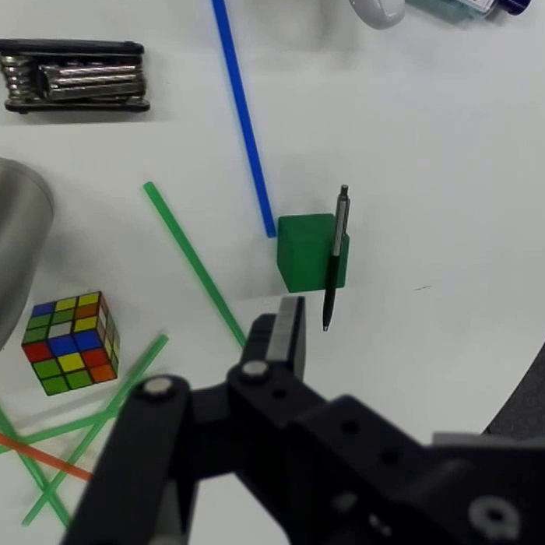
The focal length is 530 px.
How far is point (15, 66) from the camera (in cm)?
32.9
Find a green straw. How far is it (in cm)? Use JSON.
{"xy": [167, 216], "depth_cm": 42.8}
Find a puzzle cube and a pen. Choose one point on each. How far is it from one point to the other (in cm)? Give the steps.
Puzzle cube: pixel (71, 343), depth ≈ 40.2 cm
Pen: pixel (344, 191), depth ≈ 40.6 cm
Offset in the image plane ≈ 23.6 cm
Depth offset = 40.6 - 40.2 = 0.4 cm
Distance = √(offset in the image plane² + depth offset²) = √(23.6² + 0.4²) = 23.6 cm
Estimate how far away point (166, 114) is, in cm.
39.4
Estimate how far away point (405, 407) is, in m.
0.635
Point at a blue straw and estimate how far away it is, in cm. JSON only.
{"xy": [261, 193], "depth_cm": 44.4}
